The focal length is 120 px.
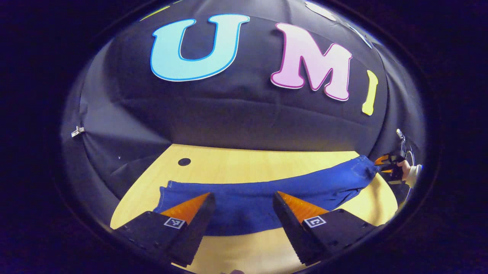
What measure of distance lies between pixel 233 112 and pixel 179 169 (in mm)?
306

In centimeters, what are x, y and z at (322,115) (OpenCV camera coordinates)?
(31.3, -10.8, 39.9)

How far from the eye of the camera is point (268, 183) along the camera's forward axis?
1.185 ft

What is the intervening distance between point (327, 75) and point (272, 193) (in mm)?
483

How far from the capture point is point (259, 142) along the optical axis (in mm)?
507

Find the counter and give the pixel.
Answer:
[236, 163]

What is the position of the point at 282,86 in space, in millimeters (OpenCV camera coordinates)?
(121, -189, 332)

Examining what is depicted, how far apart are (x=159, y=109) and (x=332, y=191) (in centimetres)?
71.5

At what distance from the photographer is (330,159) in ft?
1.602

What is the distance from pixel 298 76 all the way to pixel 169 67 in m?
0.402

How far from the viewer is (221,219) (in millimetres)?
232

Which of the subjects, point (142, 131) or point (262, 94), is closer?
point (262, 94)

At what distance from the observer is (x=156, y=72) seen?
0.844 feet

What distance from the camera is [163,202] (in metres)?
0.239

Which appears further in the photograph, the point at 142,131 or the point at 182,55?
the point at 142,131

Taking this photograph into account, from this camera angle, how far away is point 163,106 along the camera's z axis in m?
0.372

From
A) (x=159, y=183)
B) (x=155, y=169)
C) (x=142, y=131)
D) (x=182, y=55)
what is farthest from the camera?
(x=142, y=131)

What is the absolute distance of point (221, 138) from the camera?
1.632 ft
